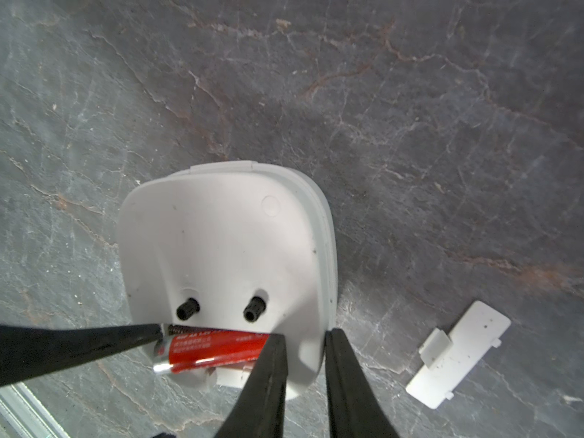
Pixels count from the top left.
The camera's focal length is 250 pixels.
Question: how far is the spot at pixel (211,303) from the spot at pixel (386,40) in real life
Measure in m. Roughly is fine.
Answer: Around 0.12m, point to point.

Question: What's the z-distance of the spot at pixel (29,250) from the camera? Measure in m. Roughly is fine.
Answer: 0.19m from the camera.

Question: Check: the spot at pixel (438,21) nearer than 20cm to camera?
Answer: yes

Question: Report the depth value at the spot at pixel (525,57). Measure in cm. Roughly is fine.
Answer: The depth is 9cm.

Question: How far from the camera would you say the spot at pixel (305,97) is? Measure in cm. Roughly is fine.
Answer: 11cm from the camera.

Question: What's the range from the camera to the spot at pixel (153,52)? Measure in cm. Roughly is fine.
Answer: Depth: 13cm.

